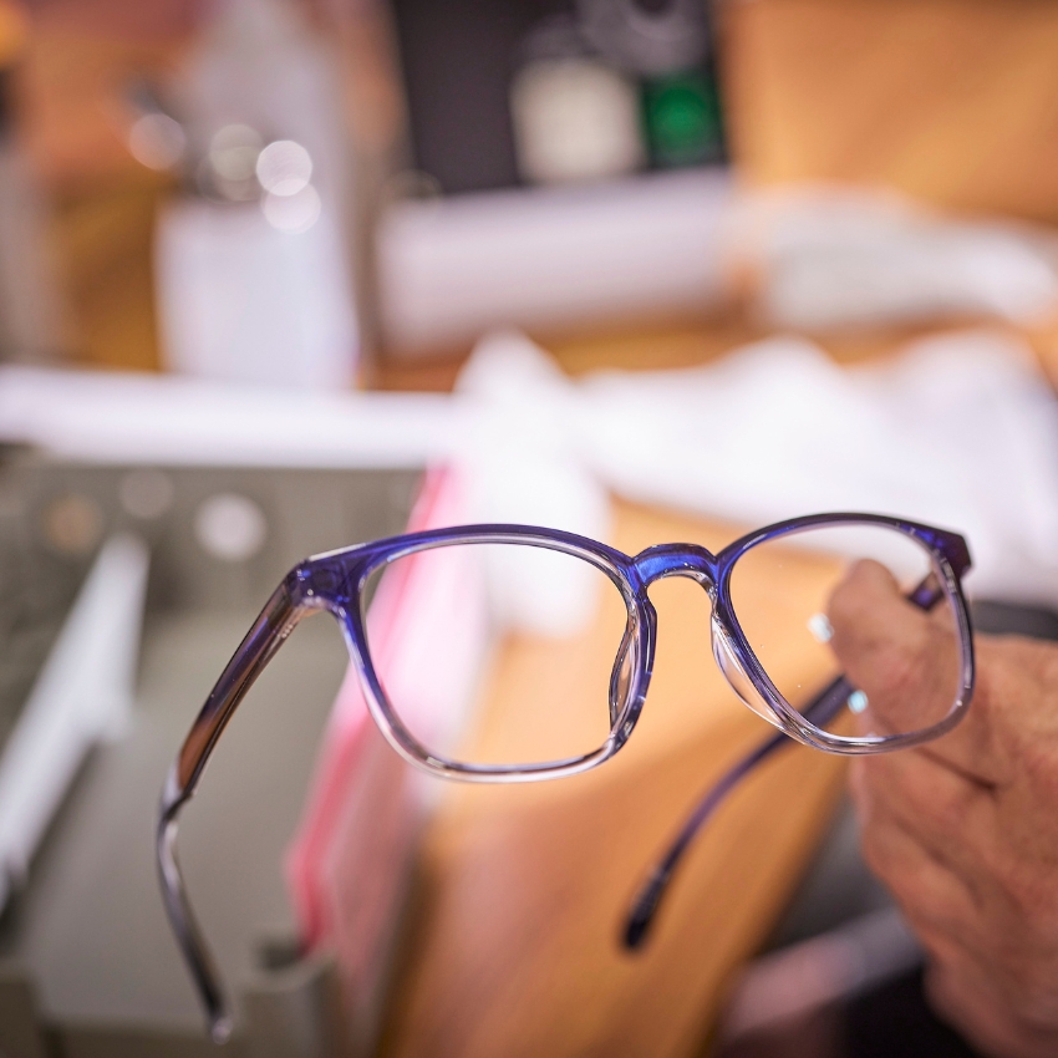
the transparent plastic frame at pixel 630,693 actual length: 15.4 cm
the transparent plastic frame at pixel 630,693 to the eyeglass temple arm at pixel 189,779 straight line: 8.6 cm
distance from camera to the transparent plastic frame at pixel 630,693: 32.8 cm
